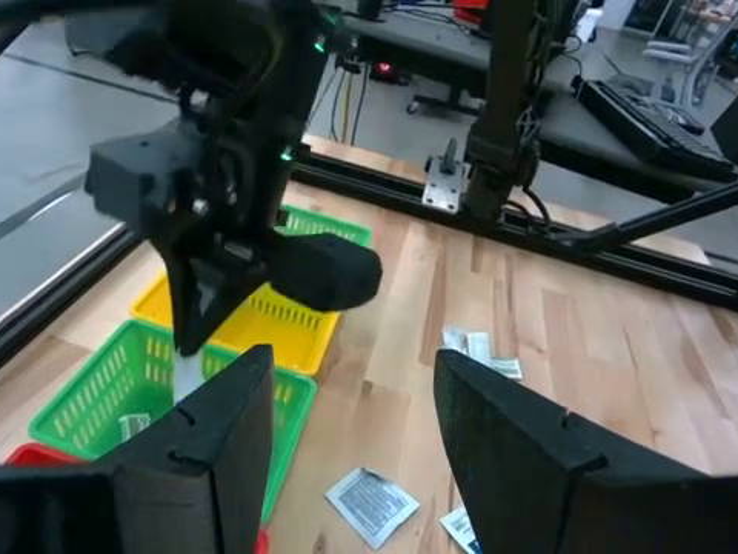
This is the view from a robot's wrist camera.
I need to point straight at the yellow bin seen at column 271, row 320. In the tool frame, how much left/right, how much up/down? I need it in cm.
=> Shift 5.4cm left and 14.8cm down.
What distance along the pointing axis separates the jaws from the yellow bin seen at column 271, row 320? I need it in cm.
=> The yellow bin seen at column 271, row 320: 35.0cm.
